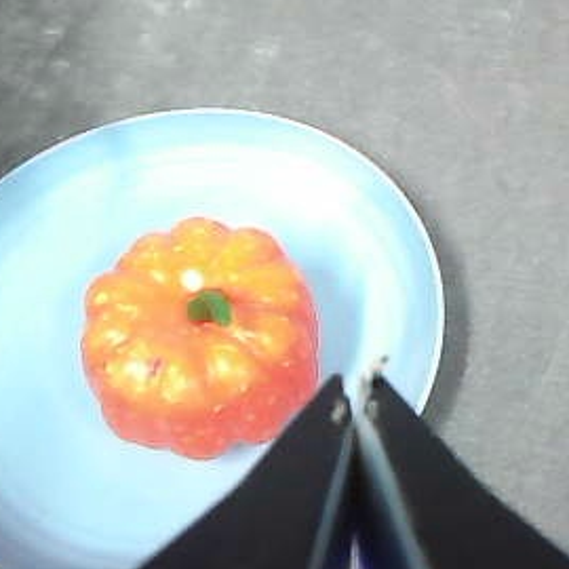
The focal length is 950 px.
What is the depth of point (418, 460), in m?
0.101
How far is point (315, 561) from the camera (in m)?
0.086
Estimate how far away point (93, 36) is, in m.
0.471
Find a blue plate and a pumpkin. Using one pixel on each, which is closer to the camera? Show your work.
Blue plate: pixel (3, 369), depth ≈ 35.6 cm
Pumpkin: pixel (201, 338), depth ≈ 29.8 cm
Comparison: 29.8 < 35.6
Closer: pumpkin
